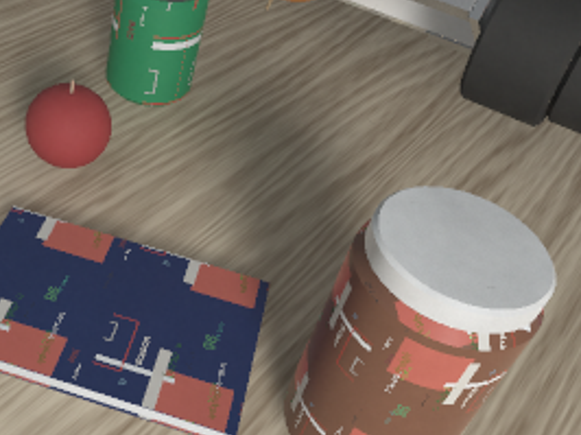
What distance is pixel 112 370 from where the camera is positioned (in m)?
0.44

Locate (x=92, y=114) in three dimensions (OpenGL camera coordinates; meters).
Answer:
(-0.137, 0.071, -0.540)

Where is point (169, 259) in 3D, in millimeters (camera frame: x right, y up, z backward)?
(-79, -27, -513)

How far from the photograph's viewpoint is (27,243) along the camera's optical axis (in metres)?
0.49

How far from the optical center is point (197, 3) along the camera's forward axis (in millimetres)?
608

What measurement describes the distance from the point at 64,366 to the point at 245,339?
0.363 feet

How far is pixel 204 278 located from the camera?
50.9 cm

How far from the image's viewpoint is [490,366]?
369 mm

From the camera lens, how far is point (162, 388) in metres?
0.44

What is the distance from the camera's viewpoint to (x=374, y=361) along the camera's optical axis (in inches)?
14.81

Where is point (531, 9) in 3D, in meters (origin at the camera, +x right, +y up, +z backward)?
(0.125, 0.111, -0.460)

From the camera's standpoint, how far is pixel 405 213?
1.253 feet

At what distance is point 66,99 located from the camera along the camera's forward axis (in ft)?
1.76
